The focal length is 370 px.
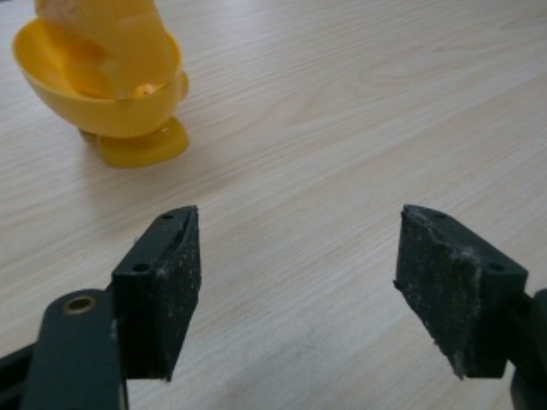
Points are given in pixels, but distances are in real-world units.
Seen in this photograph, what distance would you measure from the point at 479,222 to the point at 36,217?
22.6 cm

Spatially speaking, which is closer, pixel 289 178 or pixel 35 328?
pixel 35 328

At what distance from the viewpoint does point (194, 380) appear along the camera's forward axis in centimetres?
13.5

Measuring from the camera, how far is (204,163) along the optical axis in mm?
217

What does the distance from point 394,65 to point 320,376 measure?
25.8 centimetres

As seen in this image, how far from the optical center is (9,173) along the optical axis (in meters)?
0.208

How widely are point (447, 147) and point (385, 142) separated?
1.51 inches

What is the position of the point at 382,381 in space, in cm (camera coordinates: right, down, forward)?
(4.0, 6.5, 13.7)

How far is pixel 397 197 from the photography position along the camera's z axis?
202mm

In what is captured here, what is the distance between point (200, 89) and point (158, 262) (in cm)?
22.6

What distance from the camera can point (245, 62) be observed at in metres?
0.304

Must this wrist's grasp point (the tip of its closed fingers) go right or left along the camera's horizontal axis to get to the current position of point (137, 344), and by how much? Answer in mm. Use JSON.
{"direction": "left", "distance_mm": 34}

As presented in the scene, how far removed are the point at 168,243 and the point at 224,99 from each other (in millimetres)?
203

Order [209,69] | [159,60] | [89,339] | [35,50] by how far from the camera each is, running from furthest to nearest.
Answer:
1. [209,69]
2. [35,50]
3. [159,60]
4. [89,339]

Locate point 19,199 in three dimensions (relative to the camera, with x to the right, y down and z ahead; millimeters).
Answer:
(-135, -3, 194)

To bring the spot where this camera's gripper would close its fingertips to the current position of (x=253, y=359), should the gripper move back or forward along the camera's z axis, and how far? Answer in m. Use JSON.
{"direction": "forward", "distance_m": 0.028}

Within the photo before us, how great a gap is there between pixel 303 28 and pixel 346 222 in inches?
9.52

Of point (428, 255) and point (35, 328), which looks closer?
point (428, 255)

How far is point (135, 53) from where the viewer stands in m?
0.167

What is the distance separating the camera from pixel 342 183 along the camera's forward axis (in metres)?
0.208

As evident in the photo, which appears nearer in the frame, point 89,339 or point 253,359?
point 89,339

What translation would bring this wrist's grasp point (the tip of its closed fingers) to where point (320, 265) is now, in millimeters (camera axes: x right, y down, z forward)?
(13, 20, 57)

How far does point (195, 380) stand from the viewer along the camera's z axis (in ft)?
0.444

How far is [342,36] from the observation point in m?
0.342

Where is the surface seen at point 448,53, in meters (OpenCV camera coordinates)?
(0.153, -0.132, 0.324)

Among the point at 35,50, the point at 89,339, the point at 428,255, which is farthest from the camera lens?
the point at 35,50

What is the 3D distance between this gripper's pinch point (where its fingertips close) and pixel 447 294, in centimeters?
4.6
